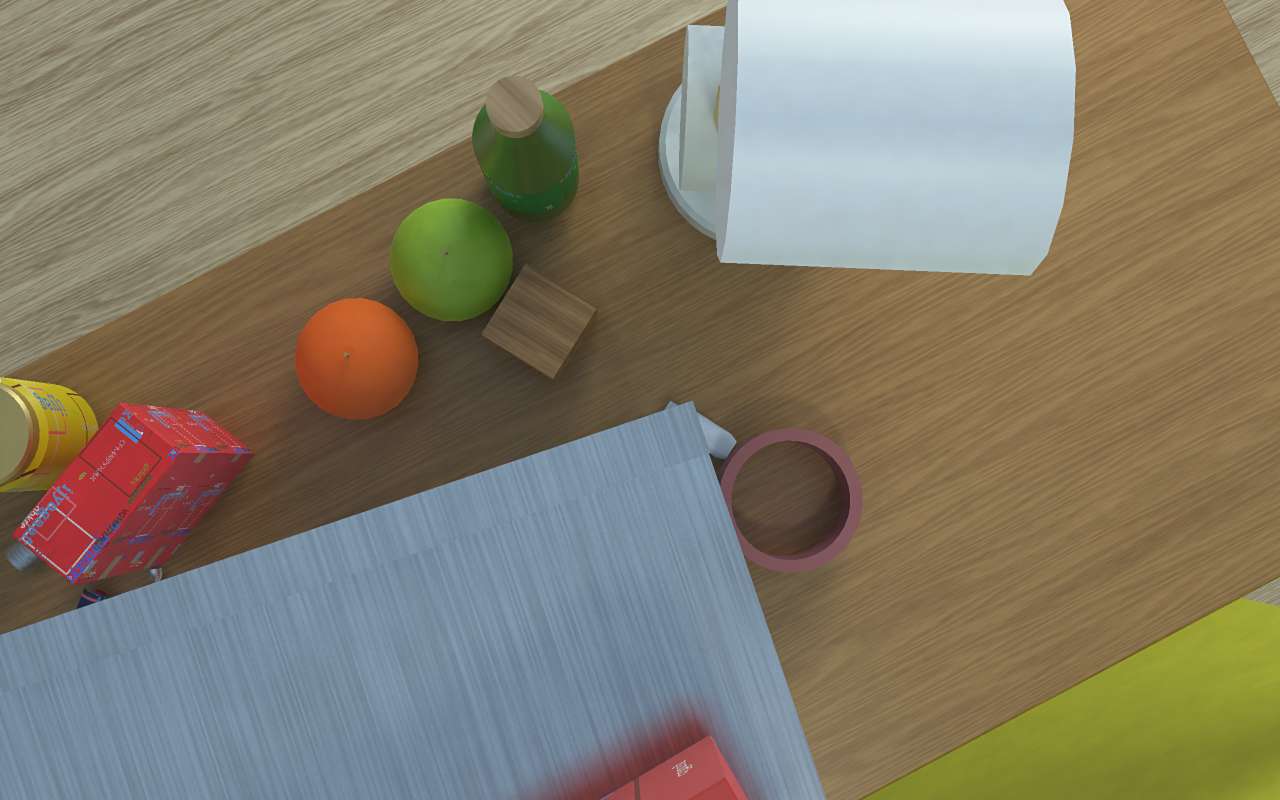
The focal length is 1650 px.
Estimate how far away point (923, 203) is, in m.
0.521
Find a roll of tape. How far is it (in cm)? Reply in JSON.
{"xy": [846, 506], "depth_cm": 106.6}
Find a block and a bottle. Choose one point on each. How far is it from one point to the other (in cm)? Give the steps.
Block: pixel (540, 322), depth: about 104.6 cm
Bottle: pixel (526, 150), depth: about 92.3 cm
Difference across the image: about 9.0 cm
Depth difference = 104.6 - 92.3 = 12.3 cm
Total distance = sqrt(difference across the image^2 + depth difference^2) = sqrt(9.0^2 + 12.3^2) = 15.2 cm
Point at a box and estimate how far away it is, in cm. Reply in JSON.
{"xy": [132, 492], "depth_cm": 90.6}
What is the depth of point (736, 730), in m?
0.507
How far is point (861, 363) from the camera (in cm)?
110.3
